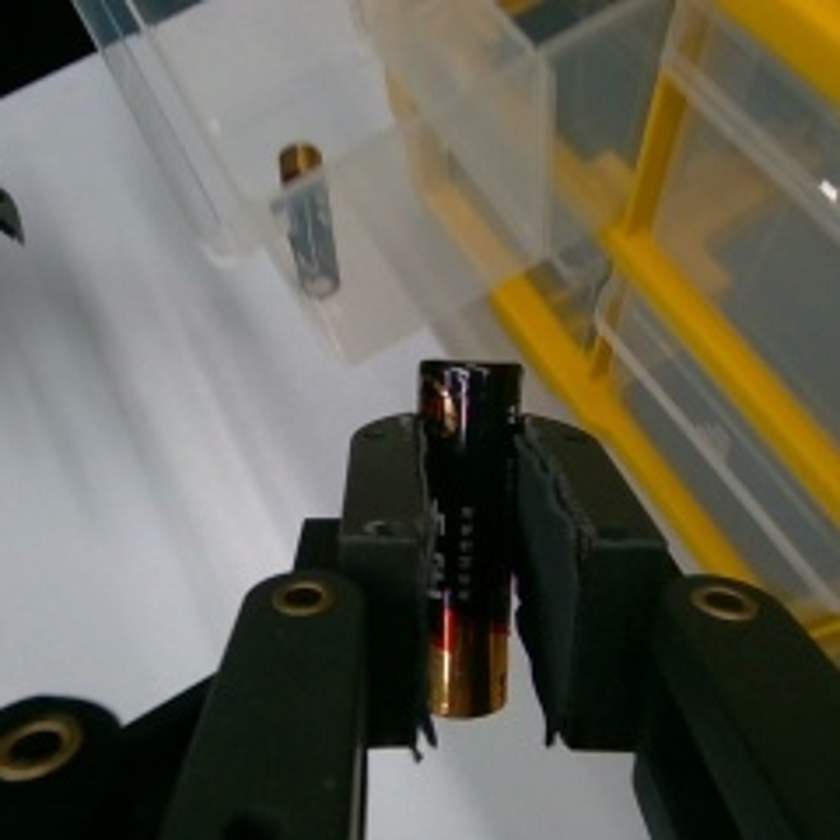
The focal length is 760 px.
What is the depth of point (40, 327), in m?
0.39
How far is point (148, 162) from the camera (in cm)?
42.4
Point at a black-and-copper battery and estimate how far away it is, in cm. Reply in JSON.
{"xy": [467, 390], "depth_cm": 9.8}
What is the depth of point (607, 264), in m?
0.23
